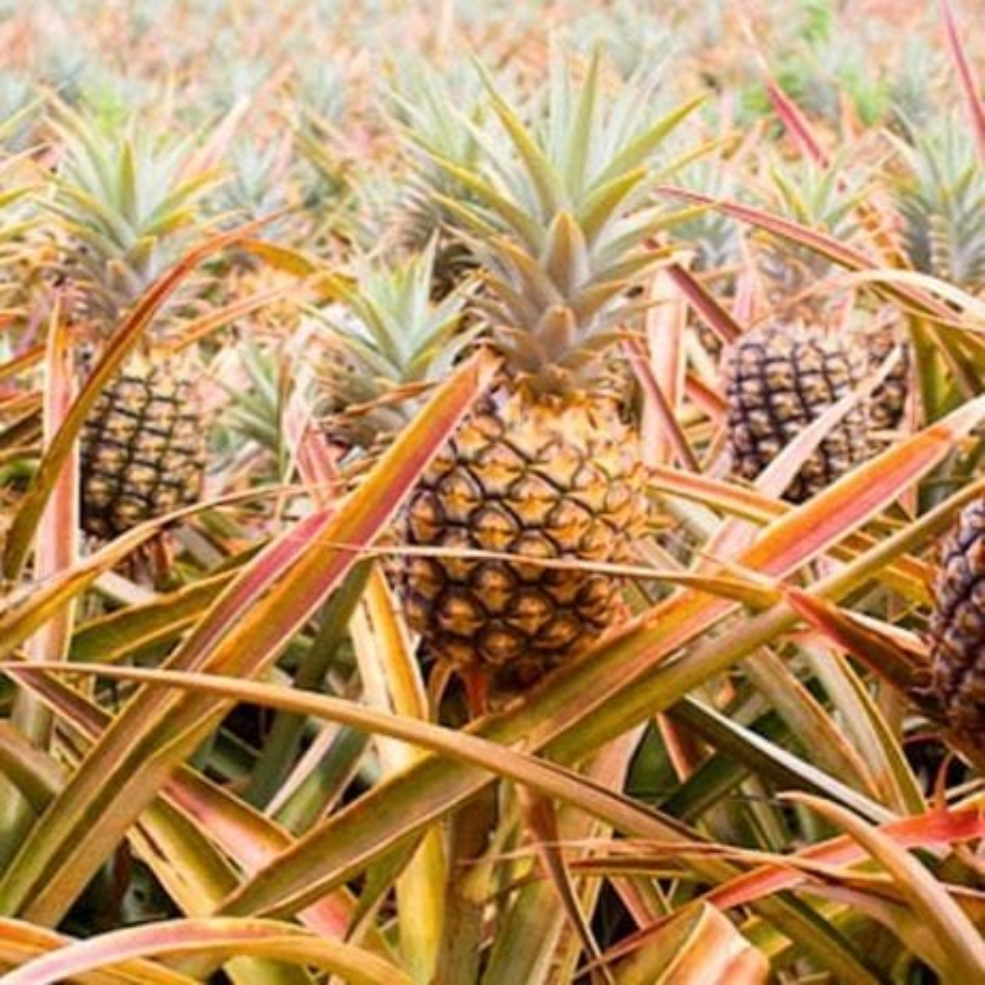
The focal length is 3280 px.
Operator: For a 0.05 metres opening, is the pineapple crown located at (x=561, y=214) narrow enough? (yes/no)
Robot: No.
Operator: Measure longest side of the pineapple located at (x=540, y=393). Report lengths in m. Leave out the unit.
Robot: 0.35
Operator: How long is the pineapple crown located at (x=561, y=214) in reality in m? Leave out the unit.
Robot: 0.19
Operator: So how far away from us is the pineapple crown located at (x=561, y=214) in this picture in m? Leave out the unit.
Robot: 1.77
